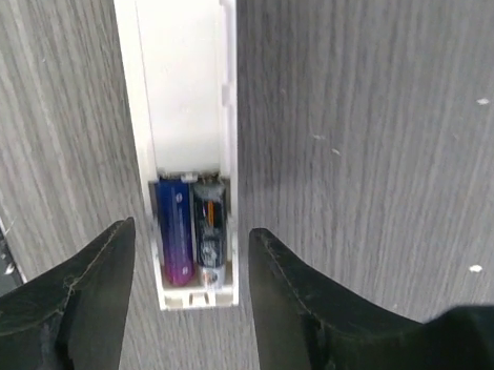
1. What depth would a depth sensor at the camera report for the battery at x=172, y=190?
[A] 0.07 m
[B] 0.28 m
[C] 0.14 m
C
